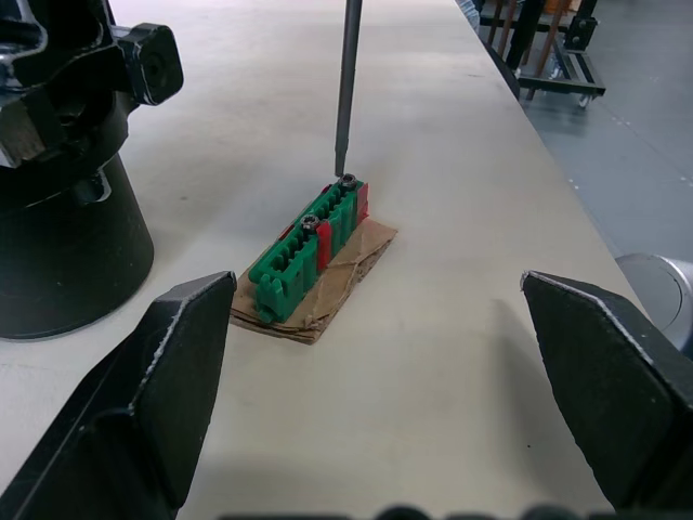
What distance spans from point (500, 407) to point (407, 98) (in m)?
0.156

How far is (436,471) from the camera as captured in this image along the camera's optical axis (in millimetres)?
81

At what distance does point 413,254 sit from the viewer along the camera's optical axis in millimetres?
124

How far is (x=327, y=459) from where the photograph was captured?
0.268ft

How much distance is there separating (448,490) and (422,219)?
80 millimetres

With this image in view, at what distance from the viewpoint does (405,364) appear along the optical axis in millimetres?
98

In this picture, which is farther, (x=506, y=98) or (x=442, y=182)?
(x=506, y=98)

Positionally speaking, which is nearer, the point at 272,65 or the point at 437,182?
the point at 437,182

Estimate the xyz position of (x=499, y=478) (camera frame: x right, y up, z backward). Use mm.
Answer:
(29, -42, -80)

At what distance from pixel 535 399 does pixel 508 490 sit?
2.1cm

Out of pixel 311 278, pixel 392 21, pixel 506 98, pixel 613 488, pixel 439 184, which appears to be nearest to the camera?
pixel 613 488

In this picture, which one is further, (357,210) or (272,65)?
(272,65)

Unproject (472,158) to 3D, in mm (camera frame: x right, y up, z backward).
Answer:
(49, 37, -164)

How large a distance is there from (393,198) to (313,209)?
41 mm

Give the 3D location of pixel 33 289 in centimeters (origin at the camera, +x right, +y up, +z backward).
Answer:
(-6.7, -0.7, -9.2)

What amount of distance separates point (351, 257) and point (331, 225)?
1.3cm

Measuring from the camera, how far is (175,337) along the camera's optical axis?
0.215 ft

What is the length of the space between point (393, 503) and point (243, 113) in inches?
6.39

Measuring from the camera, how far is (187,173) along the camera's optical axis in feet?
0.496

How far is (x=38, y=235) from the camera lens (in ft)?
0.279

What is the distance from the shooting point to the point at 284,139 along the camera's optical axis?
170mm

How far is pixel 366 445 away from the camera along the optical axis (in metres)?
0.084

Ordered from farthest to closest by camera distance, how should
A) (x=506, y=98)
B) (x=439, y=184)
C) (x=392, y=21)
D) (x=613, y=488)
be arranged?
(x=392, y=21), (x=506, y=98), (x=439, y=184), (x=613, y=488)
